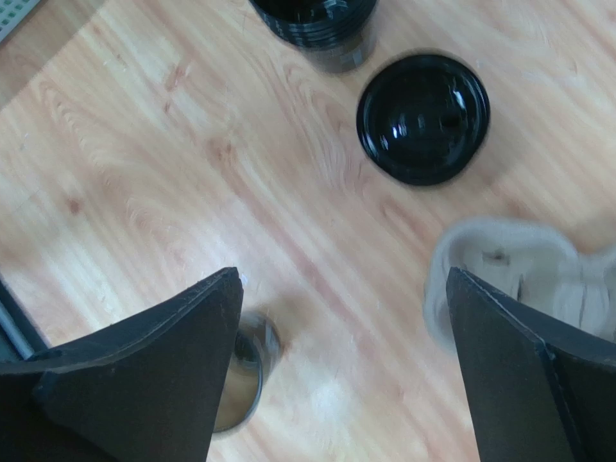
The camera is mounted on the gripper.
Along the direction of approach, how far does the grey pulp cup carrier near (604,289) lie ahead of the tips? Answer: ~0.069m
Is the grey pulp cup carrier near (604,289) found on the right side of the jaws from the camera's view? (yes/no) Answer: yes
